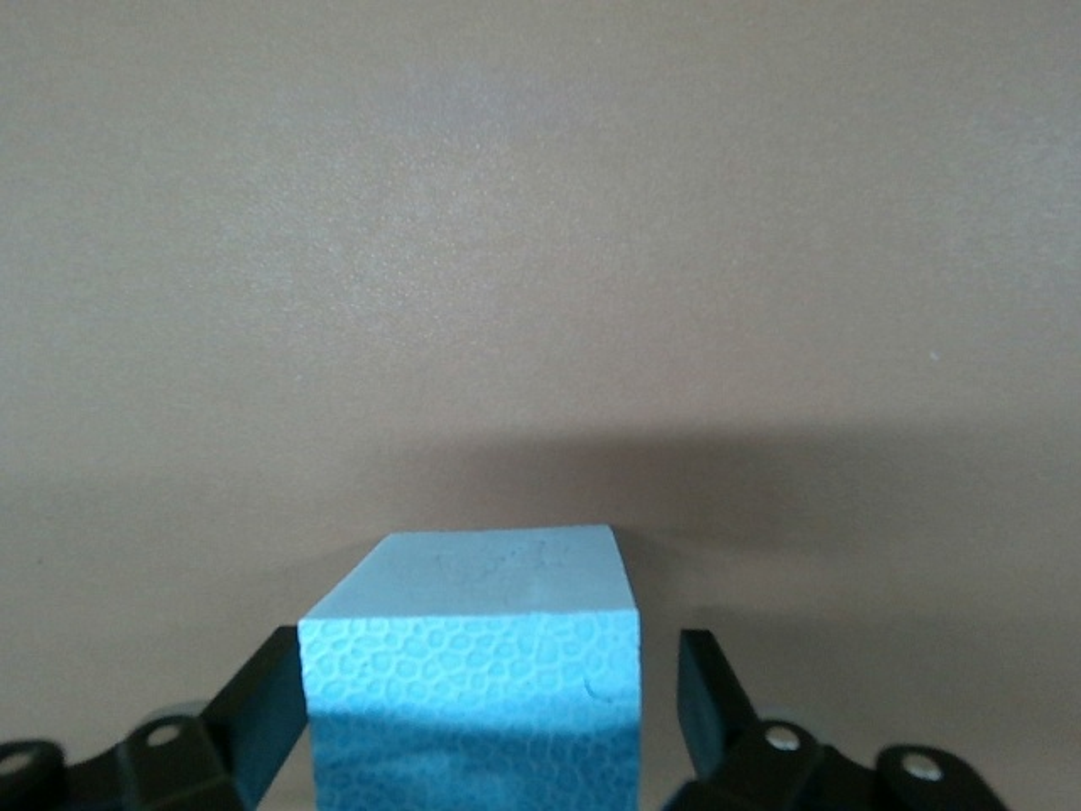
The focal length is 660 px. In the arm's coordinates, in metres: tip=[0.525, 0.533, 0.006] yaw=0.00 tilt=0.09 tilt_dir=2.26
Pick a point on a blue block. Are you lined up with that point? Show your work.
Blue block: at (475, 678)
Where the gripper would land: (501, 646)
Offset right in the picture ≈ 0.001 m
Offset up in the picture ≈ 0.016 m (measured parallel to the ground, though from here the point appears below the landing spot)
Picture right, in the arm's axes = (cos(yaw), sin(yaw)) = (cos(0.00), sin(0.00)) = (1.000, 0.000)
Picture up, in the arm's axes = (-sin(yaw), cos(yaw)) = (0.000, 1.000)
Move = offset right × picture right + offset up × picture up = 0.001 × (1.000, 0.000) + 0.016 × (0.000, 1.000) = (0.001, 0.016) m
Goal = tip + move = (0.525, 0.533) + (0.001, 0.016) = (0.526, 0.549) m
Distance to move = √(0.001² + 0.016²) = 0.016 m
Lined up (within 0.02 m)? 0.016 < 0.02, so yes
